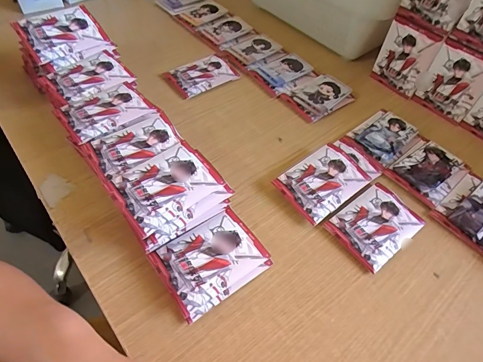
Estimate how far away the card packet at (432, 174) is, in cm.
42.9
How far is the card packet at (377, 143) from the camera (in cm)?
46.2
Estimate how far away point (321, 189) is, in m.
0.396
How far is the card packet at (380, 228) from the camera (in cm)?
38.0
